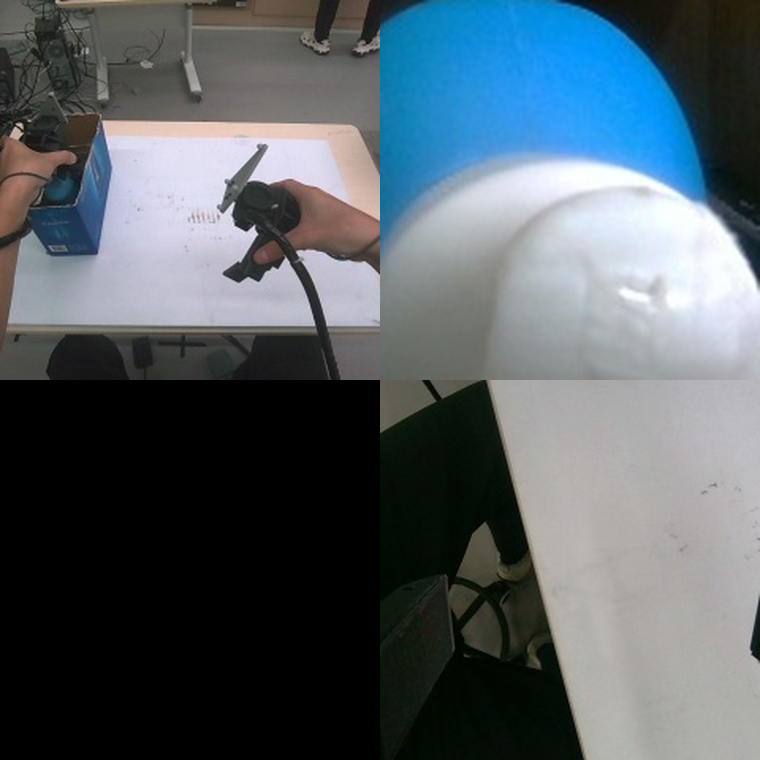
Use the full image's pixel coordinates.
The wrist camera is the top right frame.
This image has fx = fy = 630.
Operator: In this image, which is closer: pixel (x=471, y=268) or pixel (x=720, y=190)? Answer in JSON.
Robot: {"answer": "pixel (x=471, y=268)"}
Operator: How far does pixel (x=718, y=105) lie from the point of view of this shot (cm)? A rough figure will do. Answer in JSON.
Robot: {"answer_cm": 9}
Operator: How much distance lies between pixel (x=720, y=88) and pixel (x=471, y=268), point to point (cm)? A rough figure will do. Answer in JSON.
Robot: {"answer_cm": 5}
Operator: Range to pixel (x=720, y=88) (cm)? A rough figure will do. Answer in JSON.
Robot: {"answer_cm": 10}
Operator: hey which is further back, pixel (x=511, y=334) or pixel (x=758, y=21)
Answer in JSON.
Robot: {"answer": "pixel (x=758, y=21)"}
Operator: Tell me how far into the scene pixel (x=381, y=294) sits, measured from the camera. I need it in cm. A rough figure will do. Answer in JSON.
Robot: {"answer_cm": 6}
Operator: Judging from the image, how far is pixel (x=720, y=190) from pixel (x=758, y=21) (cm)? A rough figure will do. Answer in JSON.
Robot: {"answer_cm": 3}
